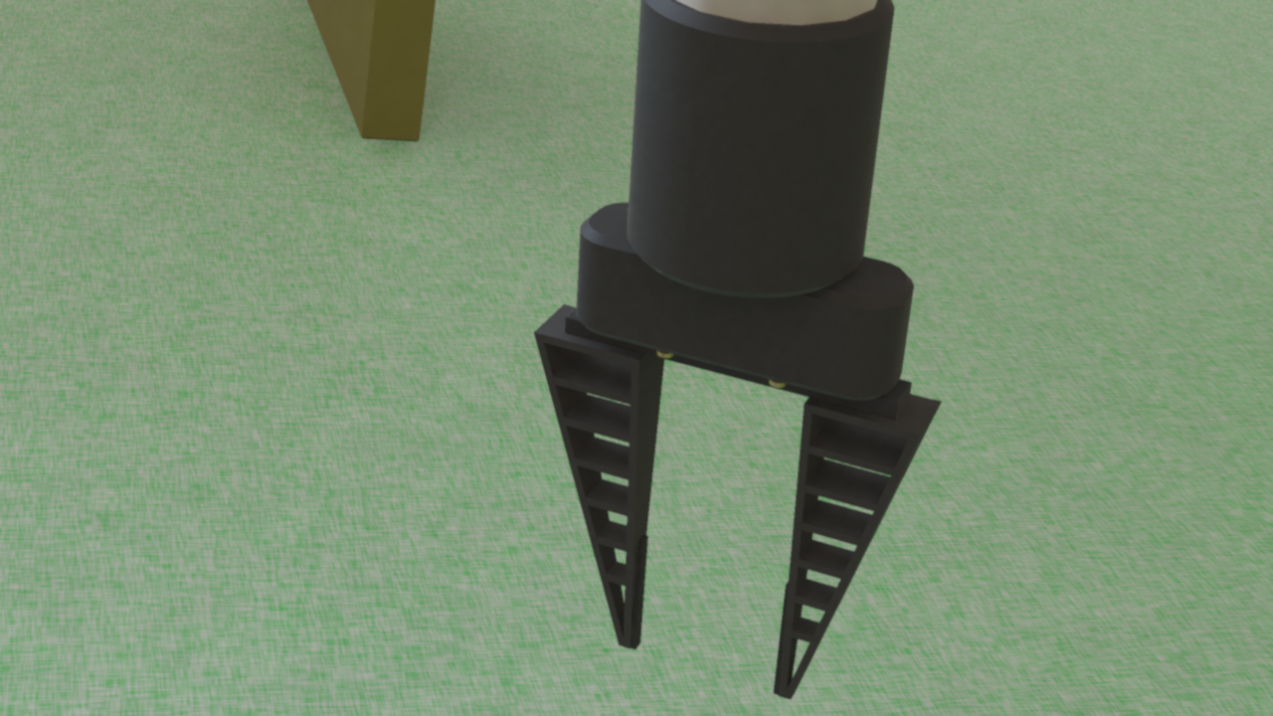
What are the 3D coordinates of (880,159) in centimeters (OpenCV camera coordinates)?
(43.6, -35.4, 351.0)

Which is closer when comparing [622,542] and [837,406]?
[837,406]

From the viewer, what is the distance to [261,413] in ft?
7.664

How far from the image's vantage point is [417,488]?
2.238 meters

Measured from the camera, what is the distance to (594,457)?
23.36 inches

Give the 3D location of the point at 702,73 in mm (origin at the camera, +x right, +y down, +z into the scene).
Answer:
(16, -71, 491)

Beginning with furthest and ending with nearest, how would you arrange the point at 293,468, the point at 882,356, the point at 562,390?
1. the point at 293,468
2. the point at 562,390
3. the point at 882,356

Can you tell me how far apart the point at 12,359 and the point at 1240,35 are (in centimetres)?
334.3

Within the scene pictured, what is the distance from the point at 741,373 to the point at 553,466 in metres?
1.786

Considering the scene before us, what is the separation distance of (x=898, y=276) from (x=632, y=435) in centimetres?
9.6

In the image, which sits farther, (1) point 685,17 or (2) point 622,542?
(2) point 622,542

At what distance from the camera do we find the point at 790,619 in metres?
0.589

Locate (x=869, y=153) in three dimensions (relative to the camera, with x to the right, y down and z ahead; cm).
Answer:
(6.1, -5.4, 51.5)

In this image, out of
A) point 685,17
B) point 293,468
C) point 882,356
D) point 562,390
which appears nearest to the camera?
point 685,17

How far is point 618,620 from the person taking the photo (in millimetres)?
619

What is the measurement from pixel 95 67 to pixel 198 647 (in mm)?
1660

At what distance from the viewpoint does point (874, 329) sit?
0.526 metres

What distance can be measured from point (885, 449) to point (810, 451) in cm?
2.1

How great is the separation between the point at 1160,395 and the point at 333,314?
45.87 inches

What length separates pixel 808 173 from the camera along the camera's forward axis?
0.501 metres

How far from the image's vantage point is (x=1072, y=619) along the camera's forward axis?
2.211m

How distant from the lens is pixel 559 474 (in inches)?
91.26
